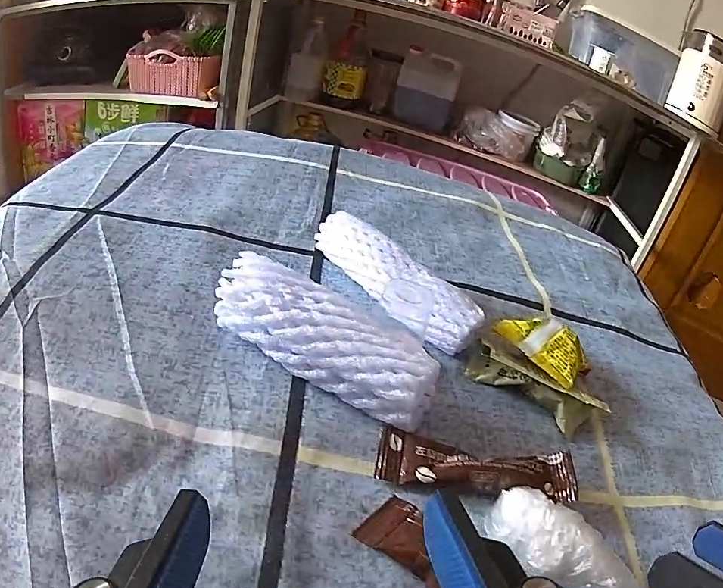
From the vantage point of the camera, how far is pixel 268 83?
1.100 meters

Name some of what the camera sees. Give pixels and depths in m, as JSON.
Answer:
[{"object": "desk", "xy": [22, 453], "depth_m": 0.138}]

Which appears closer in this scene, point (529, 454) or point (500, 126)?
point (529, 454)

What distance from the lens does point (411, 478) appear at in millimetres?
179

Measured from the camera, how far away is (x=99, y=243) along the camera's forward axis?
0.851 feet

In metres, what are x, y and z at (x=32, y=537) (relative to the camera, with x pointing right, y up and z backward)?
(-0.114, -0.079, -0.114)

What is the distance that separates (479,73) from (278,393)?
4.320 ft

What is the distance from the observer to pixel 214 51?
2.975 ft

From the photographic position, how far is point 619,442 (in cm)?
22.9

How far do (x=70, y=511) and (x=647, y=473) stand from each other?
285 millimetres

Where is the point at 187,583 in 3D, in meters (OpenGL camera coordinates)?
(-0.037, -0.061, -0.081)

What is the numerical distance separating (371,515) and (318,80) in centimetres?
123.1

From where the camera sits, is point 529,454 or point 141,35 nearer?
point 529,454

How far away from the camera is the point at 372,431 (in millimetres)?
197

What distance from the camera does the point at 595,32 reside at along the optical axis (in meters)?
0.953

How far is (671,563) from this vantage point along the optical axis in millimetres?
120

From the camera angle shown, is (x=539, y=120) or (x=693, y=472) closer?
(x=693, y=472)
